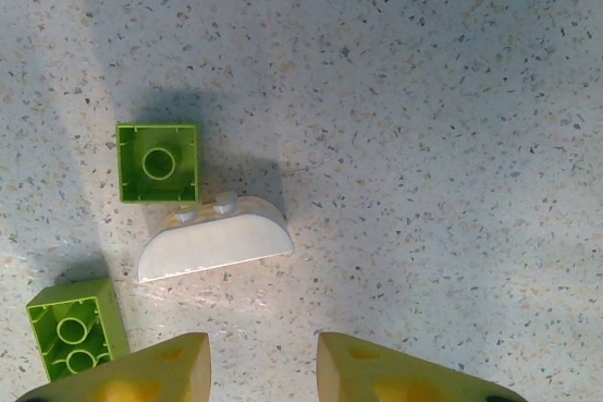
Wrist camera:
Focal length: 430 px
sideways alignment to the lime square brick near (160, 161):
left 42 mm
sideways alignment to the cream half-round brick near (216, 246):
left 18 mm
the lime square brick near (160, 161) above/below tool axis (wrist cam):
up 7 mm
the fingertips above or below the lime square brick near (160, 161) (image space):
below
